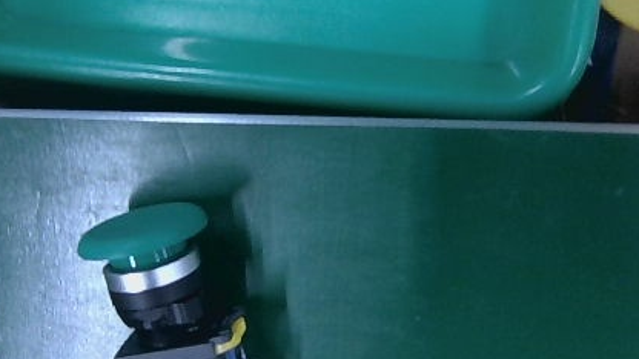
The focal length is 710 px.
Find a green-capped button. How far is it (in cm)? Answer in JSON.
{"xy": [145, 238], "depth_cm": 19.9}
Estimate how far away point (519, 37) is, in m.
0.256
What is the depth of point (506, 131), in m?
0.211
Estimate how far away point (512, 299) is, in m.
0.221
